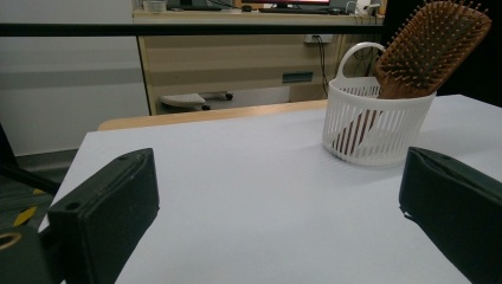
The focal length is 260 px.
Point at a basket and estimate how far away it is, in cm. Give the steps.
Location: (372, 124)
Edge pixels: (329, 86), (418, 131)
Apparent size = √((418 − 329)² + (131 − 86)²) = 100 px
True size ≈ 12.6 cm
Depth = focal length × true size ÷ apparent size = 260 × 12.6 ÷ 100 = 32.8 cm
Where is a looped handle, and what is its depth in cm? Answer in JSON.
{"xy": [361, 45], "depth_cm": 34.1}
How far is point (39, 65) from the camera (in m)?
1.130
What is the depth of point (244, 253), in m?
0.215
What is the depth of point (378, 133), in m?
0.308
